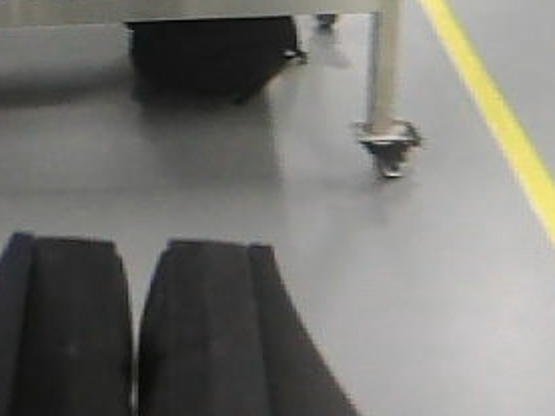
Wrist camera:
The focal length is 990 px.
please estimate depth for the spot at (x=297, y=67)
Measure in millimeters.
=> 2221 millimeters.
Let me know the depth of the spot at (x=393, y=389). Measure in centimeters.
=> 141.1 centimeters.
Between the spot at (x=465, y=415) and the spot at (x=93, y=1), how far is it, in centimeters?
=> 83.3 centimeters.
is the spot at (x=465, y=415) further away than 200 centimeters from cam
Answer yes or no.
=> No.
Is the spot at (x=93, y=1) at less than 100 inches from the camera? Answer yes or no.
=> Yes.
